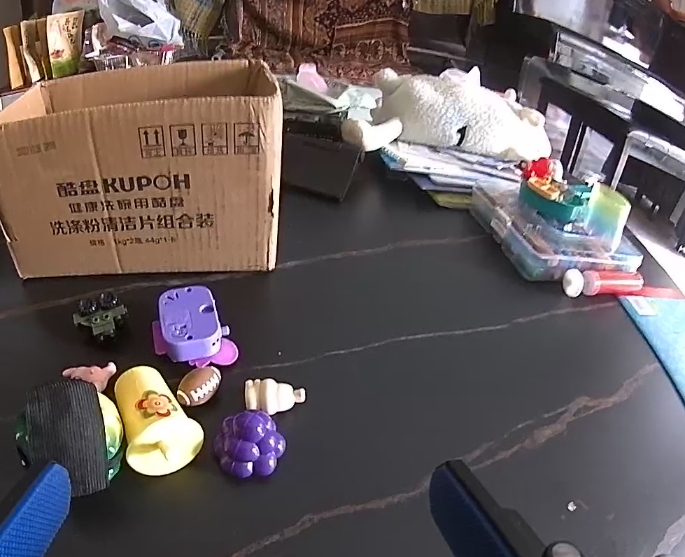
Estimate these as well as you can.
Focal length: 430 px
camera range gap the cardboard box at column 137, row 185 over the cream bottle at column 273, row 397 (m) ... 0.04
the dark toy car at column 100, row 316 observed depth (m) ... 0.27
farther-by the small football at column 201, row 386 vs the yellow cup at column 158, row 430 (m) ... 0.05
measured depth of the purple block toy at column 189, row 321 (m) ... 0.27
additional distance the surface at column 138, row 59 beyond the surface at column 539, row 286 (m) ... 0.80
